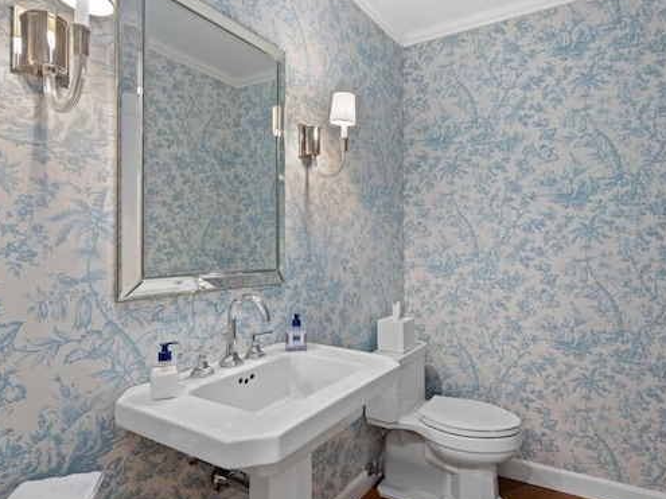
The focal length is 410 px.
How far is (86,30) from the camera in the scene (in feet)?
3.08

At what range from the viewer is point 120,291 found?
3.67 ft

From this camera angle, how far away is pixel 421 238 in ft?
8.11

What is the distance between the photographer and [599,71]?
1.91 metres

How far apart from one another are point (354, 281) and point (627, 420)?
4.88ft

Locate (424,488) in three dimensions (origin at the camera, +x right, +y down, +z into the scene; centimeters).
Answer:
(46, 118, 198)

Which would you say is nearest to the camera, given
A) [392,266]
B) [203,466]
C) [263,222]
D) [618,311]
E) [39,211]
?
[39,211]

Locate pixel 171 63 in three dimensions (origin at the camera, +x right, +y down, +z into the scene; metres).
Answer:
(-0.48, -0.56, 1.27)

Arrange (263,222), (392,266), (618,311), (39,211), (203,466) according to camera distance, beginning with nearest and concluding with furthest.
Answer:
(39,211) < (203,466) < (263,222) < (618,311) < (392,266)

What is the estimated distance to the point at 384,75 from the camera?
2.33 m

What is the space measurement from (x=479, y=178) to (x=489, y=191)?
0.32 feet

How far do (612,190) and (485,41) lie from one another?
110 centimetres

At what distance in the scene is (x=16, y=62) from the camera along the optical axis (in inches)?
36.6

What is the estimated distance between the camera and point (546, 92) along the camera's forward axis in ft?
6.72

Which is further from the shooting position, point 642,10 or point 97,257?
point 642,10

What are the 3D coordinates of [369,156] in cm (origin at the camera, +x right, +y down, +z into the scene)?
(20, -50, 218)

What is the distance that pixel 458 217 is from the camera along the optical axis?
2.34 meters

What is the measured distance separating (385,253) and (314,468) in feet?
3.75

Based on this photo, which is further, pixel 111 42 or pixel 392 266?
pixel 392 266

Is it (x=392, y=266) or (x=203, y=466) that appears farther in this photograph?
(x=392, y=266)

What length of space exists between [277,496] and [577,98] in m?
2.18

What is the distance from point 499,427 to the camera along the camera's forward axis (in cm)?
180

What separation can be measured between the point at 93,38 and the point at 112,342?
767mm
